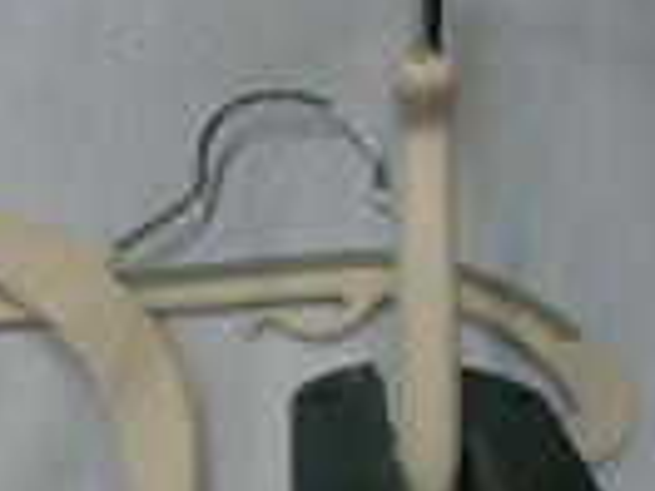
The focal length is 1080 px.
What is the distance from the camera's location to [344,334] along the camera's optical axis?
0.254m

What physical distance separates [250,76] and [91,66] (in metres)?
0.045

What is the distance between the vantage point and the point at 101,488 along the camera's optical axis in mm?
222

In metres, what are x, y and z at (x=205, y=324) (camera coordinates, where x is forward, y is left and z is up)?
(0.253, 0.029, -0.019)

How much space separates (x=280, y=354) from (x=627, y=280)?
9.0cm

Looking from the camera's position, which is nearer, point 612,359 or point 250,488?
point 250,488

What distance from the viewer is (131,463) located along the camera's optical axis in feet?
0.732

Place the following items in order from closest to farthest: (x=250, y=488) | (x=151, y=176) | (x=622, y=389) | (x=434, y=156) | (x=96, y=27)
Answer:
(x=434, y=156), (x=250, y=488), (x=622, y=389), (x=151, y=176), (x=96, y=27)

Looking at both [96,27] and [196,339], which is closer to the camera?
[196,339]

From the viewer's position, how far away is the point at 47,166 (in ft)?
0.937

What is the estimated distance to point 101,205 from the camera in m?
0.277

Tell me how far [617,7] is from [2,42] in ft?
0.614

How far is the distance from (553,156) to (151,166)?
109mm

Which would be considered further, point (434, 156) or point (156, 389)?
point (156, 389)

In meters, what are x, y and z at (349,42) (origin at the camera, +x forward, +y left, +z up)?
(0.329, -0.006, 0.059)

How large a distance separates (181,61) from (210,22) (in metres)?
0.020

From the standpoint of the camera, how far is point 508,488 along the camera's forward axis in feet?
0.275

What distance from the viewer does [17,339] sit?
24.8 cm

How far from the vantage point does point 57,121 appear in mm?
298

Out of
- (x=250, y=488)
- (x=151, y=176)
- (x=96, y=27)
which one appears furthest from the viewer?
(x=96, y=27)

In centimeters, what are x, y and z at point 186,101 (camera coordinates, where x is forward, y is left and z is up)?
(30.6, 3.9, 3.9)

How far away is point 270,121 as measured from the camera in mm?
303

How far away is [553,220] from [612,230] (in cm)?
1.6
